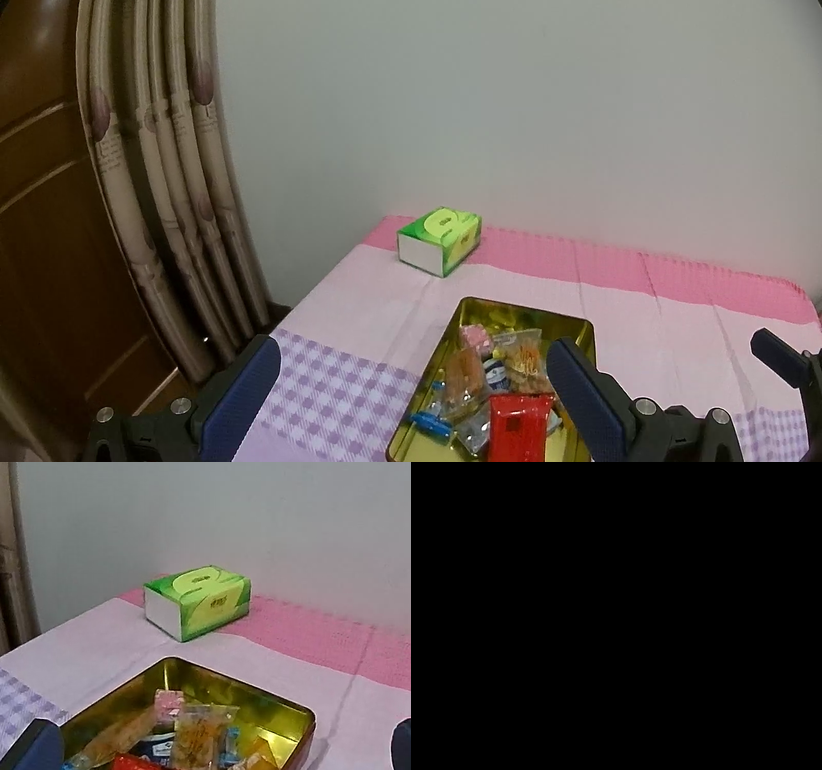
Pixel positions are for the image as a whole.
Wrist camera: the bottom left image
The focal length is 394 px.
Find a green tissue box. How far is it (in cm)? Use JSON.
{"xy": [199, 599], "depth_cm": 53.4}
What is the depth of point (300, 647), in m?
0.538
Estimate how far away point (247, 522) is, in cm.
64.6
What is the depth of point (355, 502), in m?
0.542
